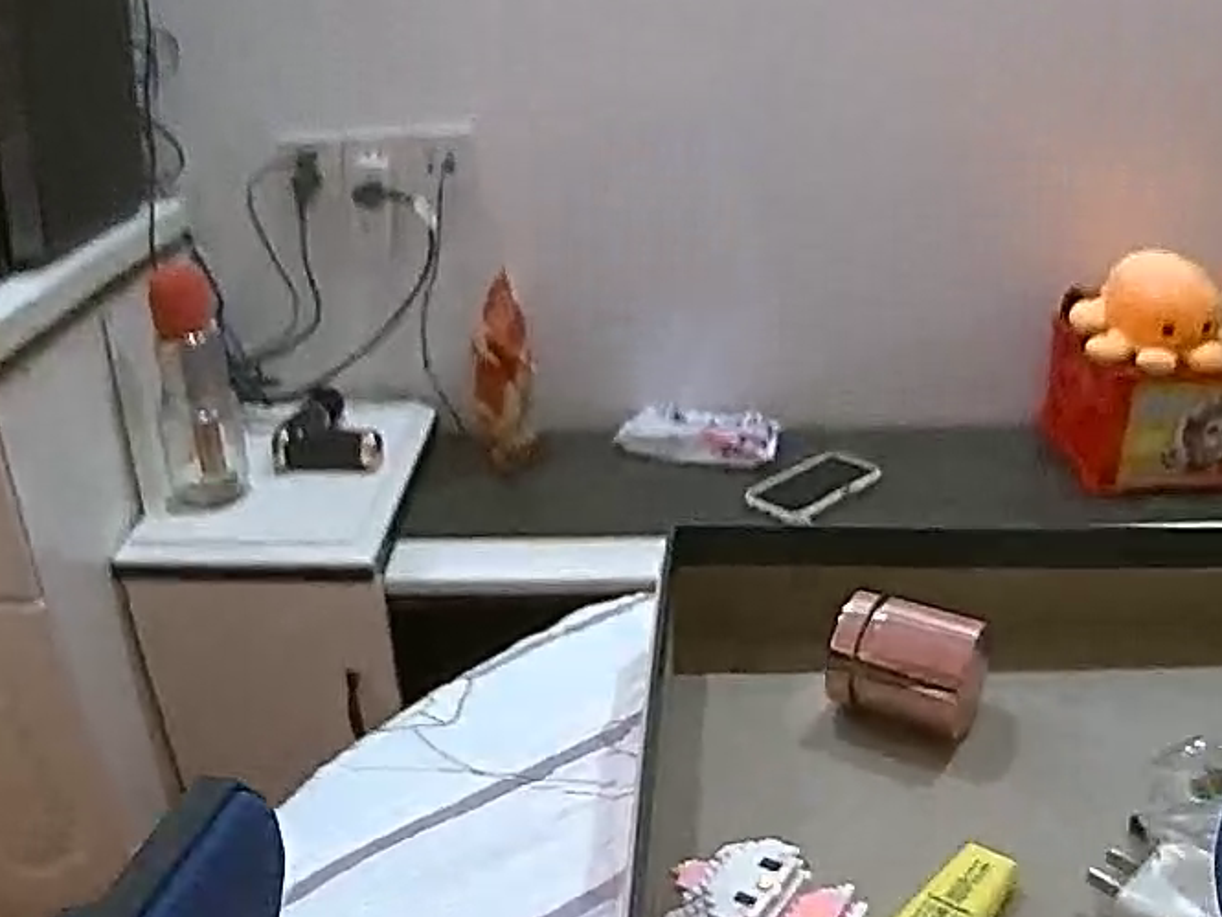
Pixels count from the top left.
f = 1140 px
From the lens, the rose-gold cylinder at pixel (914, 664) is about 397 millimeters away.
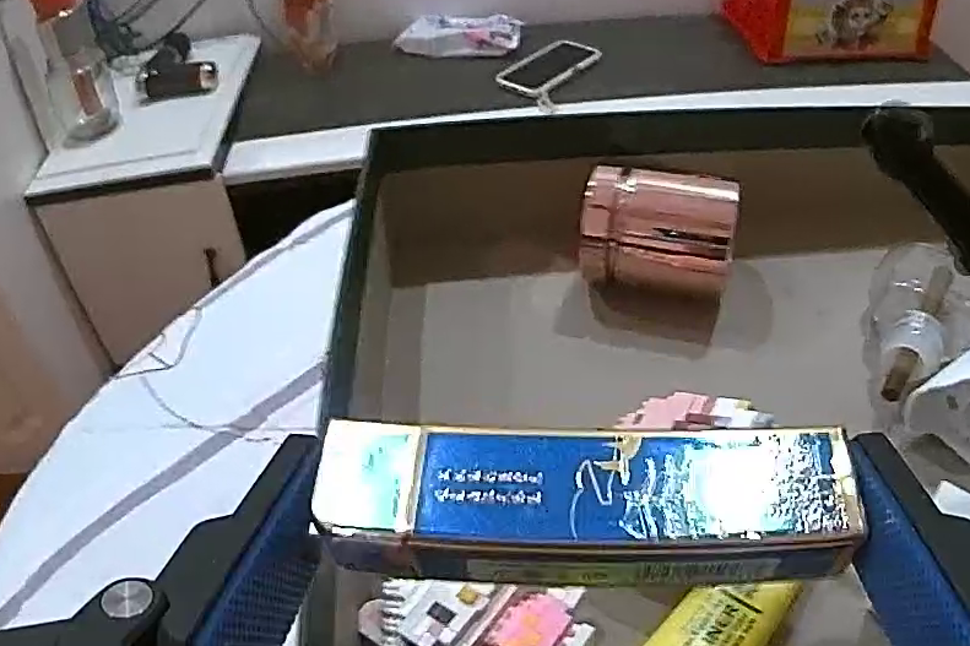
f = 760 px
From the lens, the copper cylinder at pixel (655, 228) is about 248 millimeters away.
